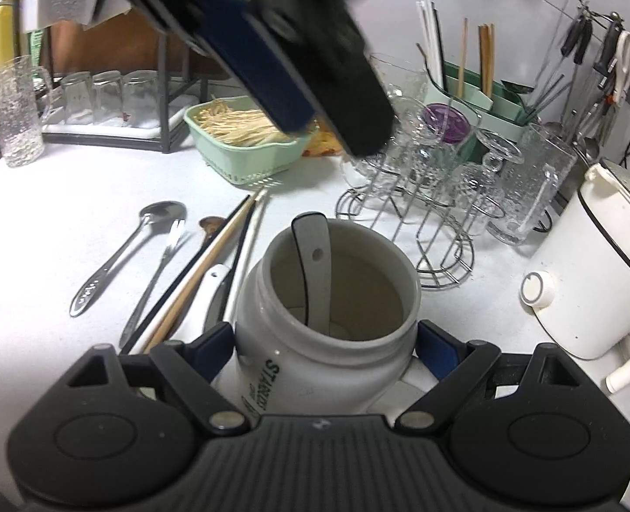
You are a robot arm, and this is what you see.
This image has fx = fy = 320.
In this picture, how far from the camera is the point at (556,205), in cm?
49.8
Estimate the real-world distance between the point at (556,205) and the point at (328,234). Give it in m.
0.597
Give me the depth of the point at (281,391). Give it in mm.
108
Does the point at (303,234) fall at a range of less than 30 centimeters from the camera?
Yes.
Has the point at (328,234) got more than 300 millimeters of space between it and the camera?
No.
